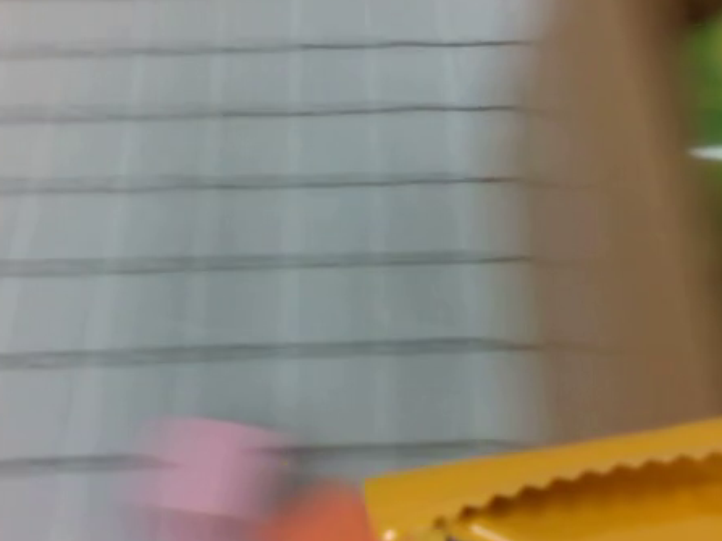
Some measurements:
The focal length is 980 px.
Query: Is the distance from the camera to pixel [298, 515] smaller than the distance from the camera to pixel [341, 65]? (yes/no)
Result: yes
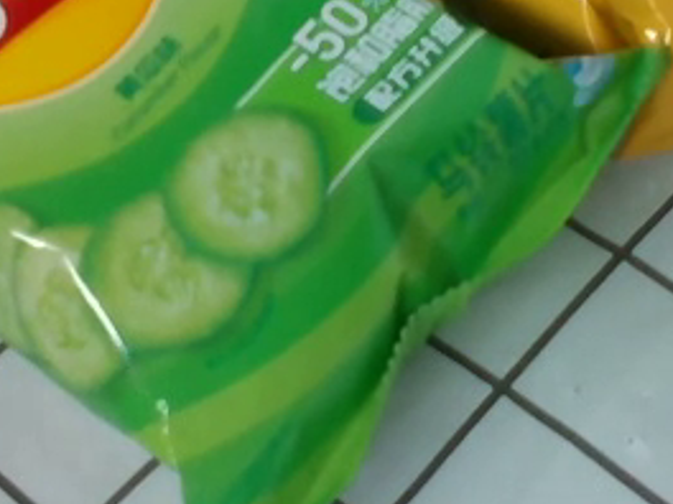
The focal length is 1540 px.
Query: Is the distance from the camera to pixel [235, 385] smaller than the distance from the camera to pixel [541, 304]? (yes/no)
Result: yes
